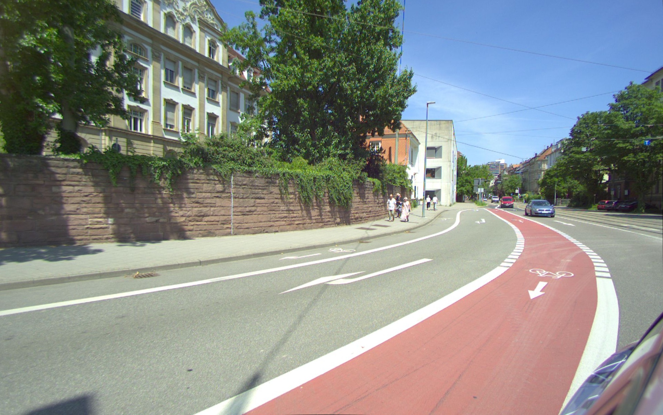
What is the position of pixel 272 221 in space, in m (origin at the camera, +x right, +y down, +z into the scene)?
(-2.18, 0.69, 13.71)

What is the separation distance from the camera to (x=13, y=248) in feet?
28.7

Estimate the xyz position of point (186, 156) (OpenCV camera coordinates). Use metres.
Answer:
(-5.44, -1.74, 13.32)

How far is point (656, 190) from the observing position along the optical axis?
164 feet

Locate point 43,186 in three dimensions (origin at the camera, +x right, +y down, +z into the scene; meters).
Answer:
(-7.62, -0.45, 9.21)

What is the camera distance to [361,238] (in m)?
13.4

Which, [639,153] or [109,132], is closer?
[109,132]

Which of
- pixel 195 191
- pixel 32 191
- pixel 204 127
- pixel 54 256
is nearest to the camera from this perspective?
pixel 54 256

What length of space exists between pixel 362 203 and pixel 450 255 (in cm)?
1004

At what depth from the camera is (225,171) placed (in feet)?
39.7

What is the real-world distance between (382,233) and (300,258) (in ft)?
21.8

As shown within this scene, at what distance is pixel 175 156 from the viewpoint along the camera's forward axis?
11503mm

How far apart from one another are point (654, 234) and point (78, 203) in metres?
21.9

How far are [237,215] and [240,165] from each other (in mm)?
1759

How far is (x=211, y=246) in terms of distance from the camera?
10.0 m

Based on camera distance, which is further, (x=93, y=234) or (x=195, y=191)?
(x=195, y=191)

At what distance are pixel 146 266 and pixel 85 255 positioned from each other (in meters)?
2.06

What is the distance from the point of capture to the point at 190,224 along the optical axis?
1144 centimetres

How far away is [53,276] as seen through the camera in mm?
6339

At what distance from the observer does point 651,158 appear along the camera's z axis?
41.0 m

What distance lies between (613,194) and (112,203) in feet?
274

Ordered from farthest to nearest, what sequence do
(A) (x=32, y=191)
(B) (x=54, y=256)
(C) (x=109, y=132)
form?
(C) (x=109, y=132)
(A) (x=32, y=191)
(B) (x=54, y=256)
